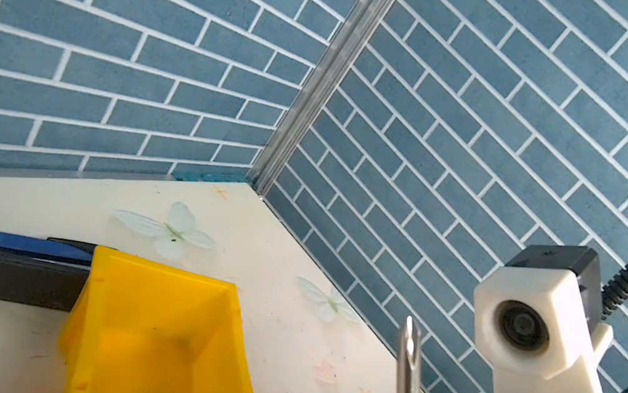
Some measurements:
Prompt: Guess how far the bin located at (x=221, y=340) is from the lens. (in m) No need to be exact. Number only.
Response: 0.39

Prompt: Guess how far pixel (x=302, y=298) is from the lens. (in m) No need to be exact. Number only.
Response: 0.64

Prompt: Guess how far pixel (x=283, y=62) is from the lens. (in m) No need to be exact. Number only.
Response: 0.68

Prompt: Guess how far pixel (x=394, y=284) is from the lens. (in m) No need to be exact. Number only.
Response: 0.72

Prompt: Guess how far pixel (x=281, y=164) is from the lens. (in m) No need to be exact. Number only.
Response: 0.81

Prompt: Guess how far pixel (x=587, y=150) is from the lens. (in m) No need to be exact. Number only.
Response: 0.54

